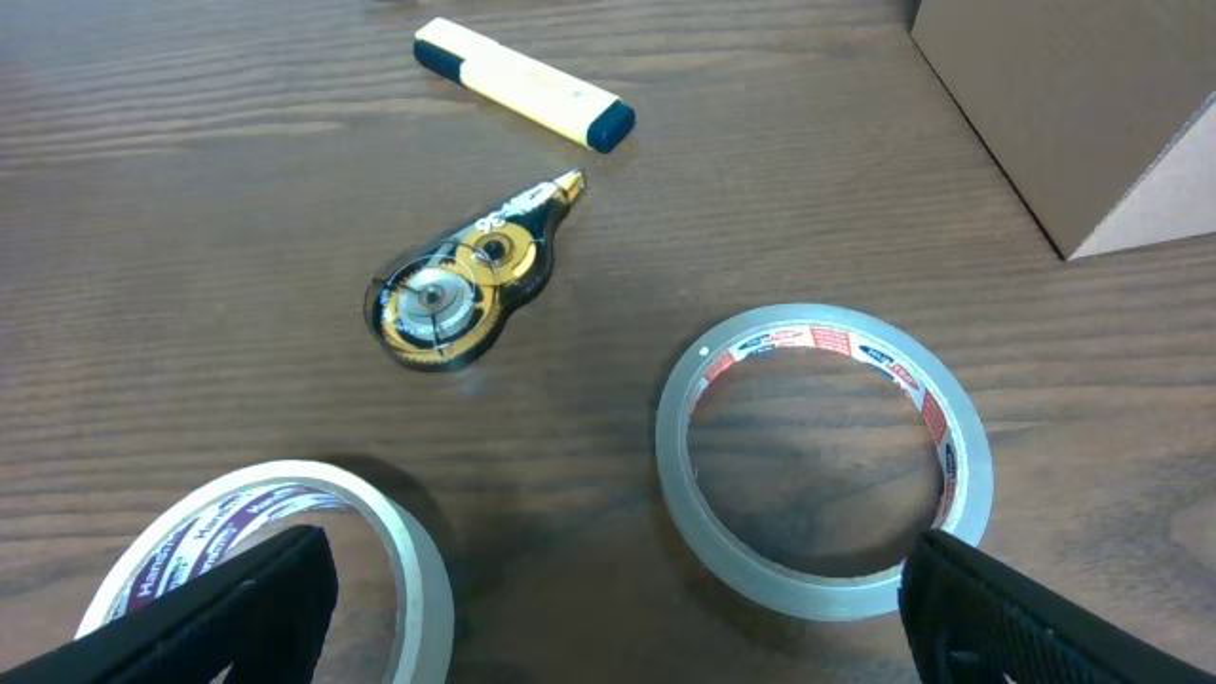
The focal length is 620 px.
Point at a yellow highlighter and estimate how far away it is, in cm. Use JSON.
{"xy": [559, 101], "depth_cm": 25.8}
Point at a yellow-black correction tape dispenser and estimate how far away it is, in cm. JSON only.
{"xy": [445, 293], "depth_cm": 21.5}
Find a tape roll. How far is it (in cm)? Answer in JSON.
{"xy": [812, 325], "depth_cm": 20.1}
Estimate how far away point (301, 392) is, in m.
0.213
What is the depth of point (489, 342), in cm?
21.5
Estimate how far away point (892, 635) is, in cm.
16.2
